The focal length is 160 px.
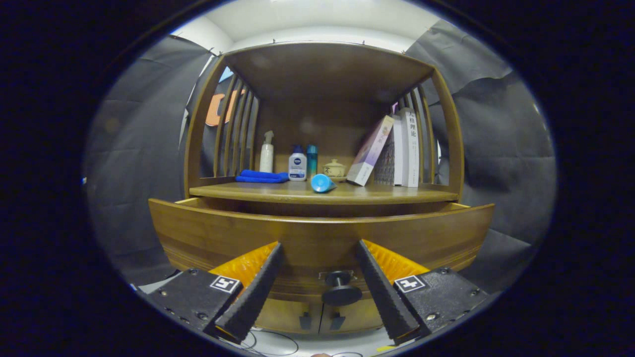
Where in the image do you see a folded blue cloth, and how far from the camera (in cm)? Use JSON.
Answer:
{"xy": [262, 176], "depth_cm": 42.3}

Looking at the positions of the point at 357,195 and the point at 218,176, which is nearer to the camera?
the point at 357,195

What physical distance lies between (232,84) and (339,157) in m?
0.46

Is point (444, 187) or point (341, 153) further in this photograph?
point (341, 153)

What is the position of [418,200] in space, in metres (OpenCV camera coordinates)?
(0.162, 0.037, 0.230)

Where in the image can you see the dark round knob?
[341,292]

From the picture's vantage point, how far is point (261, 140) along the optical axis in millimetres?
552

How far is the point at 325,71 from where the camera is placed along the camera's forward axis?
348mm

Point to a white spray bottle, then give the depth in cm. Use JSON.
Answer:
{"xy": [267, 153], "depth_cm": 51.3}

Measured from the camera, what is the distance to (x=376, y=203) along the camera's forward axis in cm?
22.6

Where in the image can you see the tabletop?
(397, 193)

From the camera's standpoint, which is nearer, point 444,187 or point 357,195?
point 357,195

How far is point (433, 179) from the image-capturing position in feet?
1.08

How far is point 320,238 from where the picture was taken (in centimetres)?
14.9

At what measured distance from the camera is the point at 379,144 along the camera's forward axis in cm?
39.5

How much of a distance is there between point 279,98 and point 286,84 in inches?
4.52

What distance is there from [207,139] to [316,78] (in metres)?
0.85

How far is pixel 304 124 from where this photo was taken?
0.56 metres

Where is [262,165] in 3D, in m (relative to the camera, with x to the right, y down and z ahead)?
(-0.198, -0.058, 0.508)

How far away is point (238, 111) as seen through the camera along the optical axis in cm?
39.3

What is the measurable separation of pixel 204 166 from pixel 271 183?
766mm
